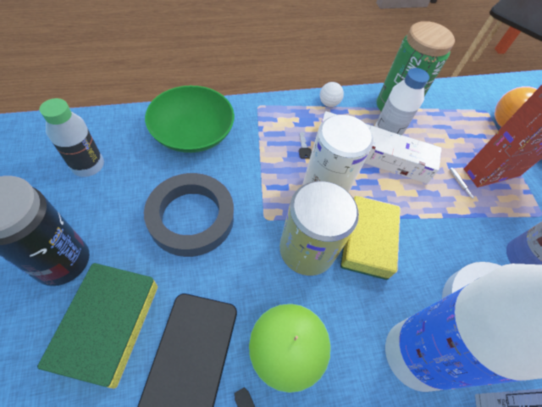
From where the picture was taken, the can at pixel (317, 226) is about 13.8 in away.
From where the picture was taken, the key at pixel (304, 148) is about 21.3 in away.
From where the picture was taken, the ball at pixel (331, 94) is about 22.4 in away.
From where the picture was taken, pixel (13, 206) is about 11.9 in away.
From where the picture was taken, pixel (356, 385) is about 14.8 in away.
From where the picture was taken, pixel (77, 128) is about 16.8 in away.
